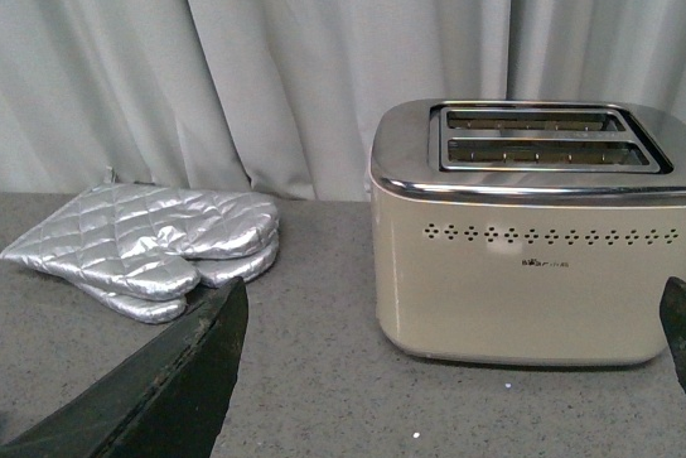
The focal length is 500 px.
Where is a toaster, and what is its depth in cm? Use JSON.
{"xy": [535, 225], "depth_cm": 33.1}
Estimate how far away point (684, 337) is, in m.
0.092
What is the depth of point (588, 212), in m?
0.325
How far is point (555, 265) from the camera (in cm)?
34.9
